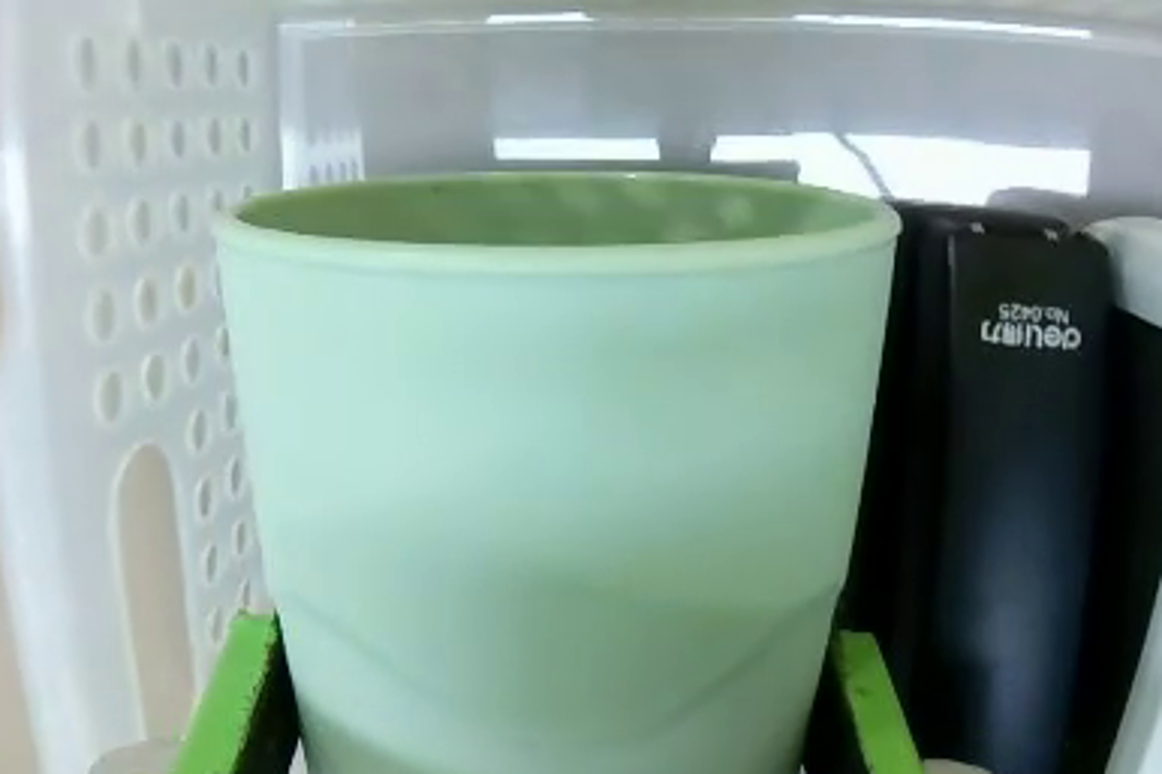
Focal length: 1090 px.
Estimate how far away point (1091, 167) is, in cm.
17.7
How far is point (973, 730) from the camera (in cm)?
14.6
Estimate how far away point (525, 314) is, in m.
0.09
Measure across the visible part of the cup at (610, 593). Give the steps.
Actual span: about 6.2 cm
Endpoints: (269, 588), (835, 597)
Apparent span = sqrt((835 - 269)^2 + (597 - 588)^2) = 566 px
